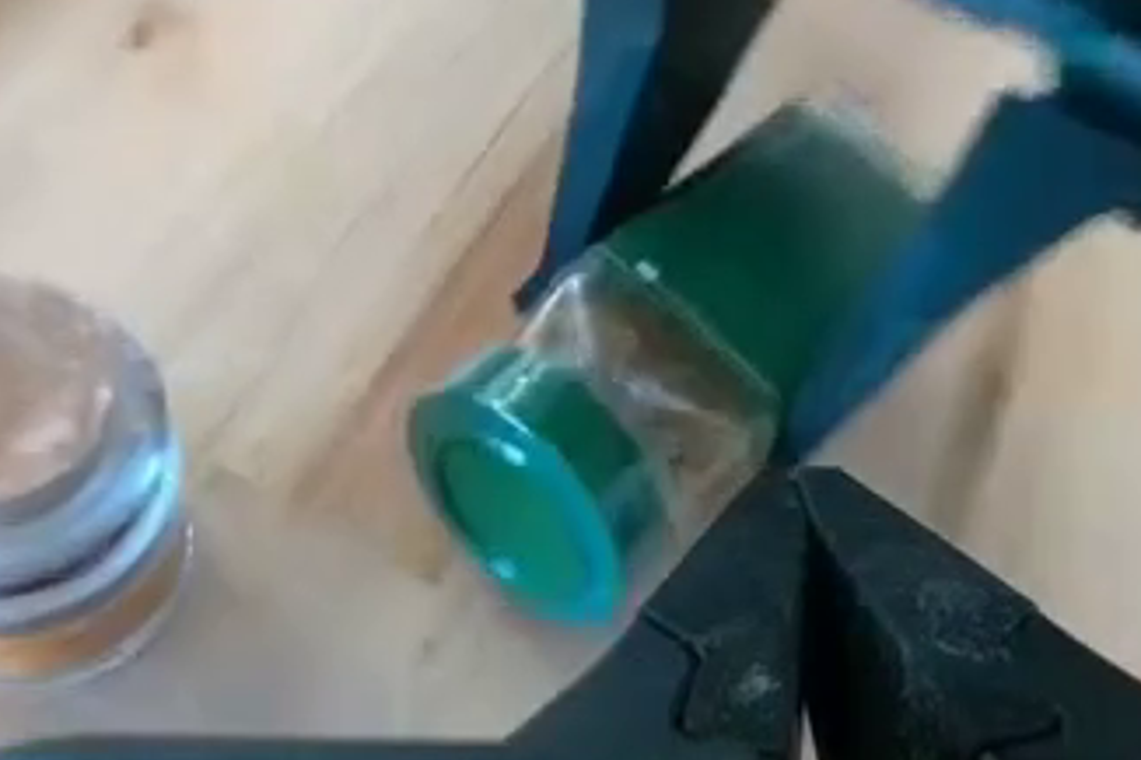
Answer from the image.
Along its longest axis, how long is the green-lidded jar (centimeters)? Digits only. 10.1
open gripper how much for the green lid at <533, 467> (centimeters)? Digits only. 3.9
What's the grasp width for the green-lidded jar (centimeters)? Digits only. 4.1
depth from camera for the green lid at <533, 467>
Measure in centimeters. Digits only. 16.1
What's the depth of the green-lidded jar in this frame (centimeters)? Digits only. 16.2
